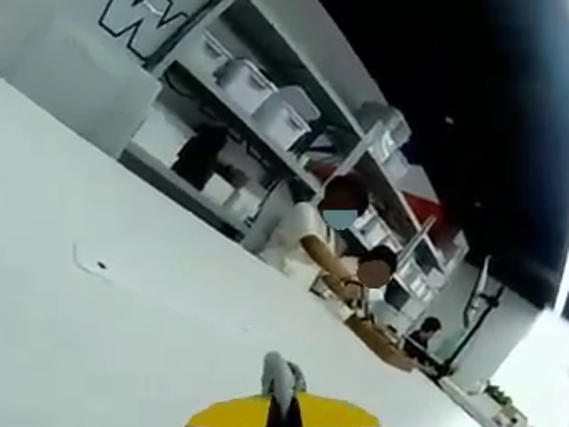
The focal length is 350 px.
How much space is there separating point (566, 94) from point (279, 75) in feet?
7.027

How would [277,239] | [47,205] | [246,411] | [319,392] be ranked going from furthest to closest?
1. [277,239]
2. [319,392]
3. [47,205]
4. [246,411]

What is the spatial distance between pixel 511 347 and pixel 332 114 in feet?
14.326

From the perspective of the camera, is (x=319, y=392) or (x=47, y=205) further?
(x=319, y=392)

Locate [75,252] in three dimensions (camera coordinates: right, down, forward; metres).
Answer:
(-0.208, 0.036, 0.308)

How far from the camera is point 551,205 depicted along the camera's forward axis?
2.772 meters

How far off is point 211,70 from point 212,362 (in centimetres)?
202.9

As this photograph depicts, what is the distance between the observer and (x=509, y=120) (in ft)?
7.953

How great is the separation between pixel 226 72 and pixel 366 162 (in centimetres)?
148.7

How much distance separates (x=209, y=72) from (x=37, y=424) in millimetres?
2175

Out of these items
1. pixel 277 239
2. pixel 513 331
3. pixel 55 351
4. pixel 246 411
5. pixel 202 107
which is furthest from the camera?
pixel 513 331

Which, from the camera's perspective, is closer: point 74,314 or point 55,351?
point 55,351

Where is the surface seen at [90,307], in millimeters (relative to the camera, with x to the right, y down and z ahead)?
(-159, 75, 251)

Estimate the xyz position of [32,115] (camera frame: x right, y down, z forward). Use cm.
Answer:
(-51.6, -21.2, 57.4)

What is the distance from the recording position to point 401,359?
1.215 m

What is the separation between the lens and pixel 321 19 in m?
2.718

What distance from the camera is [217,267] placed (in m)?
0.702

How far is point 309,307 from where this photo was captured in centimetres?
107.9

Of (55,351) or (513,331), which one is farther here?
(513,331)

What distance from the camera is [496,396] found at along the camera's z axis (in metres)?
2.707

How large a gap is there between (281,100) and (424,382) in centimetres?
183.7

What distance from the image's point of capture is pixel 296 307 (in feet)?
3.019

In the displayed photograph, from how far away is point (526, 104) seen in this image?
2.121 meters
